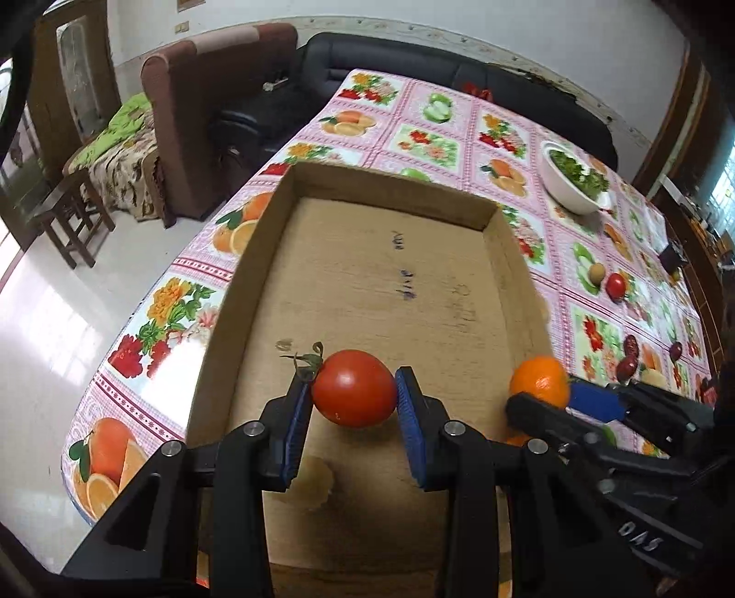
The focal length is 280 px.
Query: From the viewpoint of this shot, is the pale fruit at pixel [317, 479] under 20 cm away?
Result: Yes
Query: does the box at pixel [381, 285] sit further than 30 cm away from the lens
Result: No
Query: So which is further, the table at pixel [138, 322] or the tomato at pixel [355, 388]? Tell me briefly.
Result: The table, I'd say.
Query: Guess how far pixel [141, 137] is from the lens. Answer in centimeters. Tell me briefly.
Result: Around 113.5 cm.
Query: Please report the distance between the lens and pixel [260, 437]. Answer in centimeters. Tell me briefly.
Result: Roughly 7.3 cm from the viewpoint.
